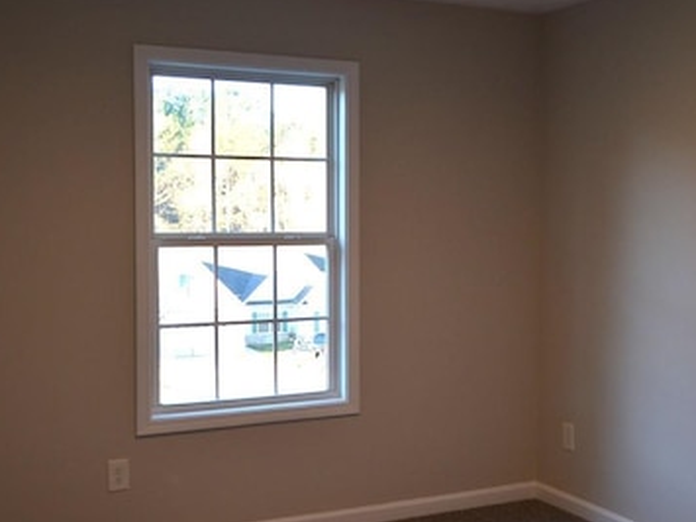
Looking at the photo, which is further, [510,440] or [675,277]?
[510,440]

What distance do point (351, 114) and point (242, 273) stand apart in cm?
87

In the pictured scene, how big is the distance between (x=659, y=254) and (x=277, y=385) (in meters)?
1.77

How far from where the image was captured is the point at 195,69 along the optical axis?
13.4 feet

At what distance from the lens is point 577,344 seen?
445cm

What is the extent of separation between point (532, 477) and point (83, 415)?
2.20m

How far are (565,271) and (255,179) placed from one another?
1545 mm

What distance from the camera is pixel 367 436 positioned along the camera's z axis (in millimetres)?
4388

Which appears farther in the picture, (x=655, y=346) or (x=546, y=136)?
(x=546, y=136)

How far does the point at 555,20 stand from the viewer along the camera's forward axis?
15.0ft

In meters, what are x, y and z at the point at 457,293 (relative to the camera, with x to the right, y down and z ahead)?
(0.53, 0.16, 4.54)

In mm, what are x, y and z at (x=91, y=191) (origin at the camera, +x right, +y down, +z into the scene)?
(-1022, -279, 3886)

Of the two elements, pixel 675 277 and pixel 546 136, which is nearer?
pixel 675 277

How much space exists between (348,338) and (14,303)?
1.41m

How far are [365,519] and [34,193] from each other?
2027 mm

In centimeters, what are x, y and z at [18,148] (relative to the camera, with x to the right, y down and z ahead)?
(-127, -44, 378)

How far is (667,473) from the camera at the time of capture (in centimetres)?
389

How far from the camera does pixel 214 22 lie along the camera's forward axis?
4047mm

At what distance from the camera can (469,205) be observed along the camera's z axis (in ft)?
14.9

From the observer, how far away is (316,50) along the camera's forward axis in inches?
166

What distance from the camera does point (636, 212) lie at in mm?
4044
